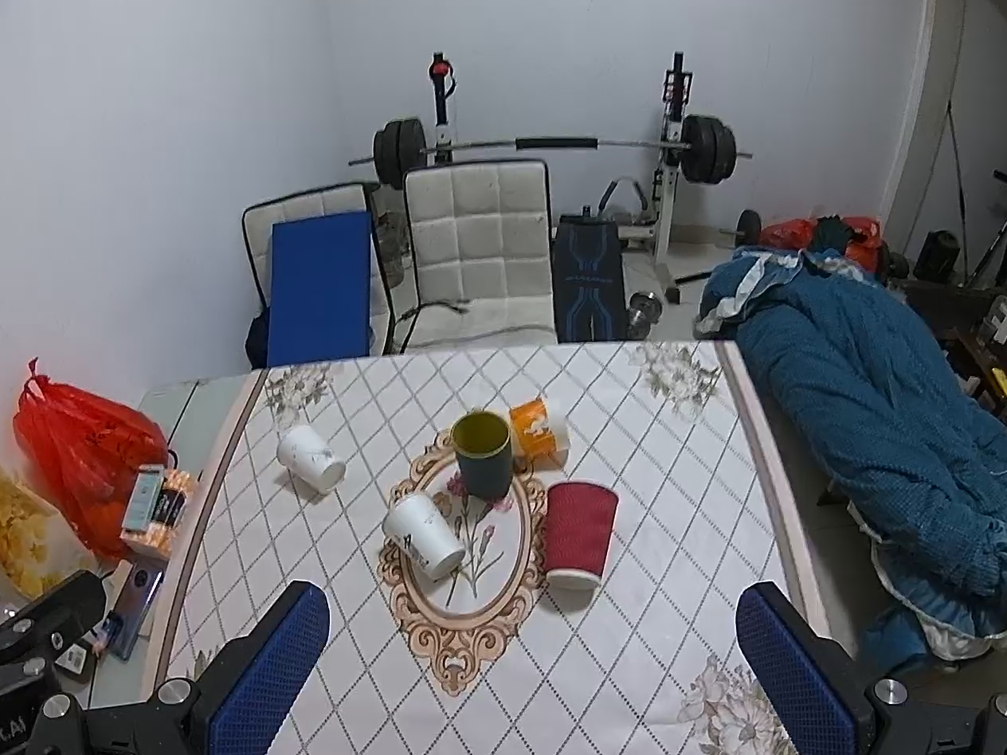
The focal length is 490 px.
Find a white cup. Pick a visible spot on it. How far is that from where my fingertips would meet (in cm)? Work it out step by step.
Where the fingertips would meet: at (534, 580), depth ~ 12.9 cm
White cup: at (425, 537), depth ~ 54.3 cm
Forward = object depth - fingertip depth = 54.3 - 12.9 = 41.4 cm
Right of the fingertips ~ -12.0 cm
Down from the fingertips ~ 6.9 cm
Straight-line distance = sqrt(forward**2 + right**2 + down**2) = sqrt(41.4**2 + (-12.0)**2 + 6.9**2) = 43.7 cm
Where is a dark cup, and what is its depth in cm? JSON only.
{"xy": [484, 455], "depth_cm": 55.5}
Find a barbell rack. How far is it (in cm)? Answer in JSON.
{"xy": [552, 143], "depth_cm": 172.8}
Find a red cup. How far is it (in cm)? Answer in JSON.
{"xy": [577, 535], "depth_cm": 52.8}
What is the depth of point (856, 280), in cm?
160.0
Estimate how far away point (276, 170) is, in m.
1.28
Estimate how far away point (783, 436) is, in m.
1.52
